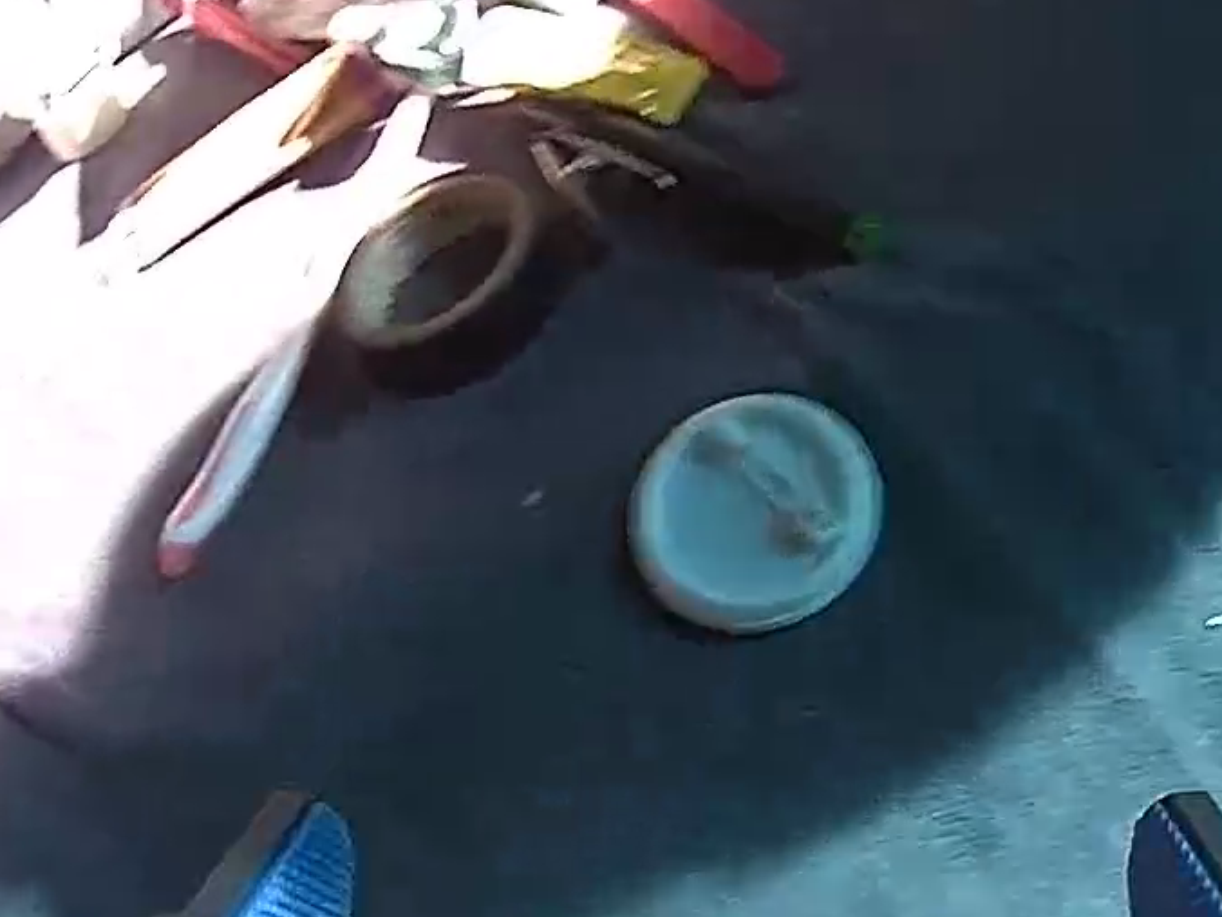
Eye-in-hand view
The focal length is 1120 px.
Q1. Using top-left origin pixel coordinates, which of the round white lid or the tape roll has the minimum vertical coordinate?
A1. the tape roll

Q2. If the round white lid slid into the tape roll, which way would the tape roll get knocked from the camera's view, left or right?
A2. left

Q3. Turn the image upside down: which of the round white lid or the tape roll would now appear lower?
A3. the tape roll

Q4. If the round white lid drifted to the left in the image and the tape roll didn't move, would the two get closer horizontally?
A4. yes

